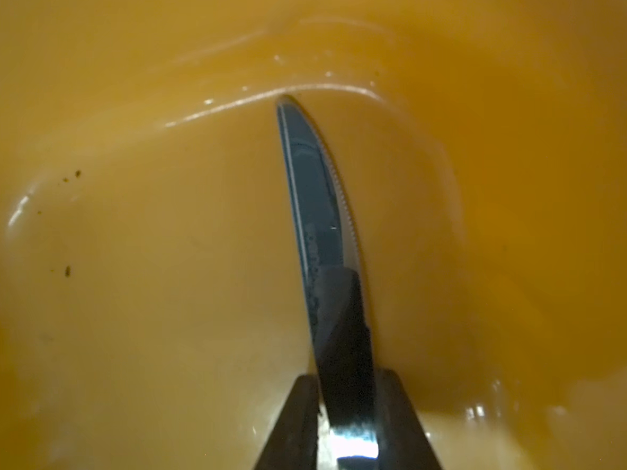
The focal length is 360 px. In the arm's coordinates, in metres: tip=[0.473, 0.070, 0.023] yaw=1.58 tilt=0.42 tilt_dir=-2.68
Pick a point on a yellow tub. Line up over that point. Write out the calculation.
Yellow tub: at (92, 214)
Where the gripper would land: (338, 391)
Error right in the image ≈ -0.070 m
Error up in the image ≈ 0.043 m
Image right, in the arm's axes = (cos(yaw), sin(yaw)) = (cos(1.58), sin(1.58)) = (-0.009, 1.000)
Image up, in the arm's axes = (-sin(yaw), cos(yaw)) = (-1.000, -0.009)
Move = error right × image right + error up × image up = -0.070 × (-0.009, 1.000) + 0.043 × (-1.000, -0.009) = (-0.042, -0.070) m
Goal = tip + move = (0.473, 0.070) + (-0.042, -0.070) = (0.431, 0.000) m
Distance to move = √((-0.042)² + (-0.070)²) = 0.082 m
Lined up to begin with (within 0.02 m)? 0.082 ≥ 0.02, so no
